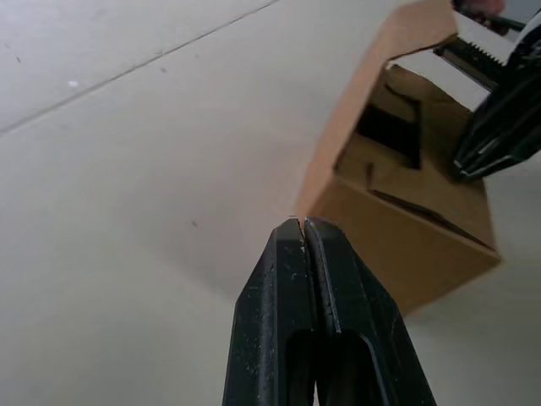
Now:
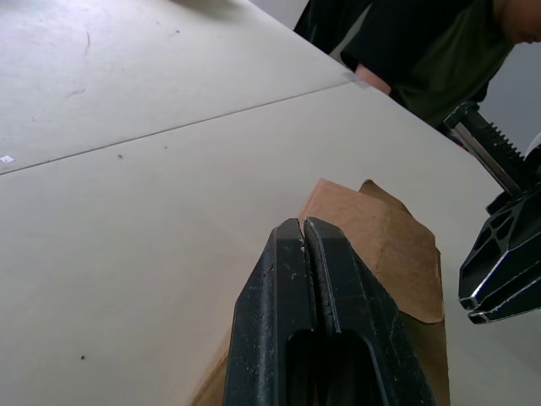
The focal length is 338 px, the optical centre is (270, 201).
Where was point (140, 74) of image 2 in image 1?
out of view
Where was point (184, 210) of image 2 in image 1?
[231, 109]
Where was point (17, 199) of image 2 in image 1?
[96, 116]
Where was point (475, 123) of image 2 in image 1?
moved
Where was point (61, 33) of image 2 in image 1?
out of view
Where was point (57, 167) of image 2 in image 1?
[115, 85]
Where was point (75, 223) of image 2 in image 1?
[149, 130]
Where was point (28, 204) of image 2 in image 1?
[106, 119]
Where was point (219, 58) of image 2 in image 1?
out of view
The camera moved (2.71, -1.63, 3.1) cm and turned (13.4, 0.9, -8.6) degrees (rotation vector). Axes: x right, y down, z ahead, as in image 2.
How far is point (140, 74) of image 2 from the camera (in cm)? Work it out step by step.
In image 1: out of view, so can't triangulate
Depth ≈ 28.5 cm
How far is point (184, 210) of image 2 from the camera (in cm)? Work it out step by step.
In image 1: (231, 109)
Lens distortion: small
Corrected for the turn = (231, 109) rotated by (-13.4, -0.9, 8.6) degrees = (235, 185)
Shift in x = 235 - 184 = 51 px
Pixels from centre = 235 - 270 = -35 px
Depth = (focal length × move right - pixels from centre × move ahead) / shift = (338 × 2.71 - (-35) × 3.1) / 51 = (915.98 - (-108.5)) / 51 = 1024.48 / 51 = 20.1 cm
